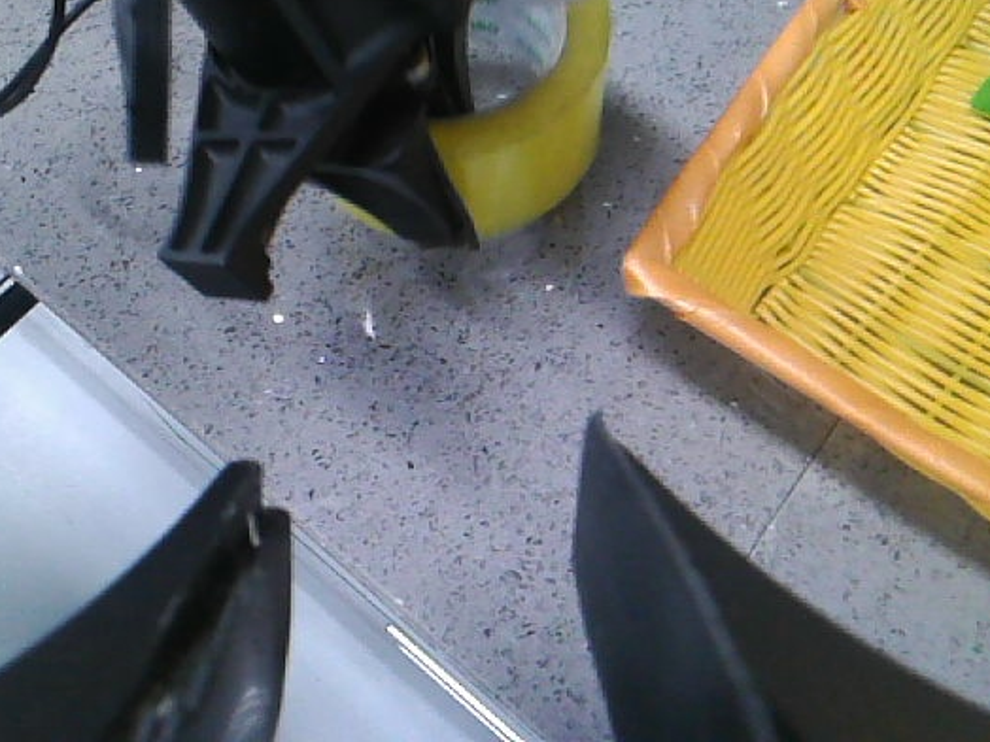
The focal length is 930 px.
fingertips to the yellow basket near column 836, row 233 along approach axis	222 mm
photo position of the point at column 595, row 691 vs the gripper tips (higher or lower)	lower
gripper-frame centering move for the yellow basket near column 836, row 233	149 mm right / 36 mm down
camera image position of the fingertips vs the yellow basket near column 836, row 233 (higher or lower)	lower
